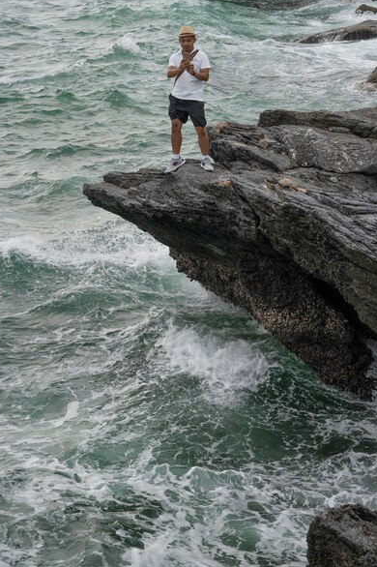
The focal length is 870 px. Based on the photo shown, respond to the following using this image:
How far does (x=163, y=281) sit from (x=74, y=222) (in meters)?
3.85

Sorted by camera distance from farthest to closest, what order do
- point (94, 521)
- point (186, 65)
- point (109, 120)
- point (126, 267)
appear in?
point (109, 120)
point (126, 267)
point (186, 65)
point (94, 521)

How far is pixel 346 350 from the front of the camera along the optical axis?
12812 millimetres

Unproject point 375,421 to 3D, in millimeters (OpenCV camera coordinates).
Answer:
(2675, 1970, 12414)

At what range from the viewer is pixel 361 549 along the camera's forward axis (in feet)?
26.5

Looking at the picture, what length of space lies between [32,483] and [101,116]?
60.2 ft

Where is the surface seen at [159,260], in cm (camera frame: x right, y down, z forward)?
(-59, -47, 1808)

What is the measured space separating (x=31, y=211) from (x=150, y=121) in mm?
7272

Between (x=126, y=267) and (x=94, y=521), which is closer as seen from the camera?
(x=94, y=521)

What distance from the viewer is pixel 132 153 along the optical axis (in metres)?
24.2

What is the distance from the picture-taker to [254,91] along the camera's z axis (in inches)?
1128

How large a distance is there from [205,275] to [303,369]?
2.51 meters

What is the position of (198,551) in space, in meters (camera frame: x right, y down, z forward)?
(0.12, 3.10, 10.06)

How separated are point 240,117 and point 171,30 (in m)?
13.4

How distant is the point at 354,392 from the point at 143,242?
281 inches

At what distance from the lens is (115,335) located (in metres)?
15.5

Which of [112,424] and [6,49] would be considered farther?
[6,49]

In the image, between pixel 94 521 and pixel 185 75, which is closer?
pixel 94 521

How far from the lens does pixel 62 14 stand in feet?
134

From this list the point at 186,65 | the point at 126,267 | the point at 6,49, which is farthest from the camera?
the point at 6,49

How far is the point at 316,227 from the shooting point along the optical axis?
11.2 meters

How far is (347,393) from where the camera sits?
43.1ft

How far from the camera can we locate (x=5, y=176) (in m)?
23.2
